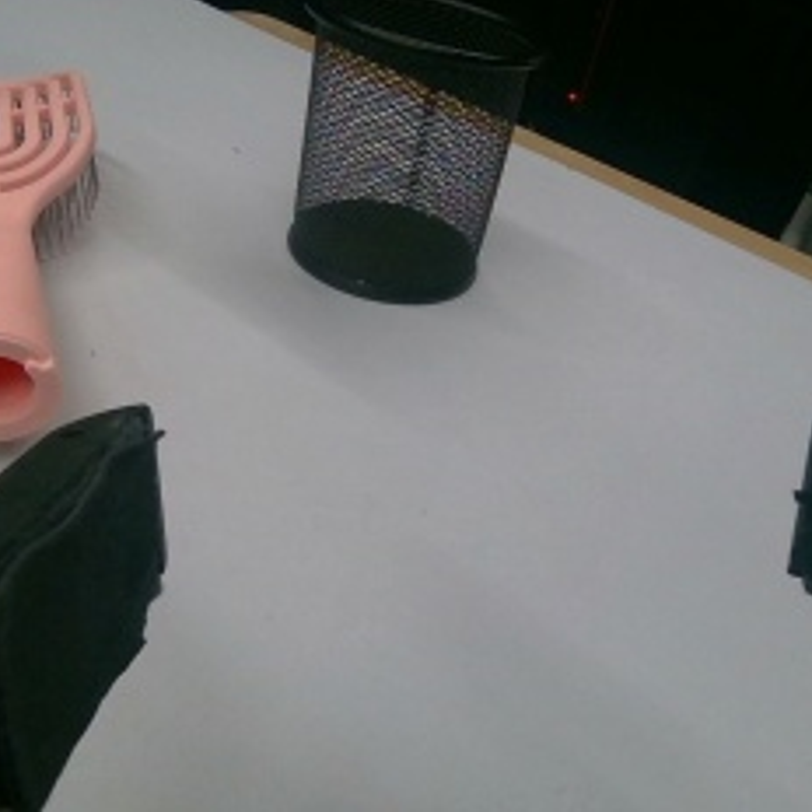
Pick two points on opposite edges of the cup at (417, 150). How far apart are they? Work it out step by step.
Actual size ~ 7.5 cm
Opposite edges: (305, 123), (499, 171)
Apparent size = sqrt((499 - 305)**2 + (171 - 123)**2) = 200 px
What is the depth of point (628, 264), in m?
0.38
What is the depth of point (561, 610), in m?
0.20
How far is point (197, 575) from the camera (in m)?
0.18
